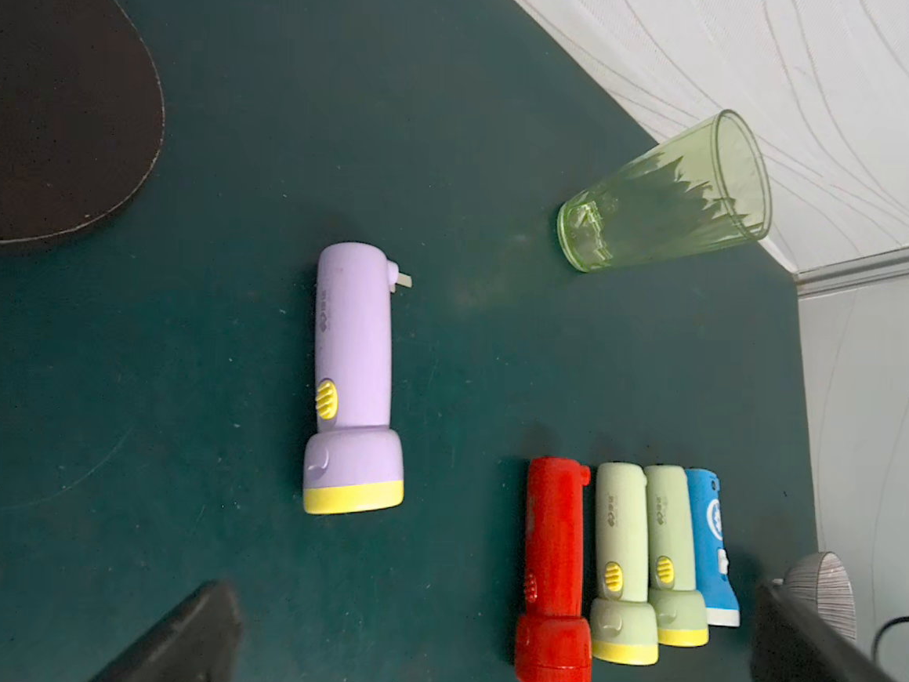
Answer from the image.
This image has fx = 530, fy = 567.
The horizontal offset in the image from the tool tip to the blue flashlight is 18 centimetres to the right.
The camera is separated from the blue flashlight by 44 centimetres.
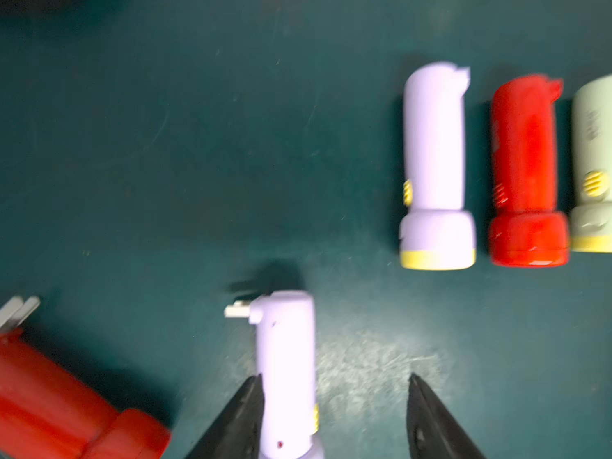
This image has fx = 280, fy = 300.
The horizontal offset in the image from the tool tip to the lilac flashlight @ [286, 374] is 3 centimetres to the left.
The camera is separated from the lilac flashlight @ [286, 374] by 16 centimetres.
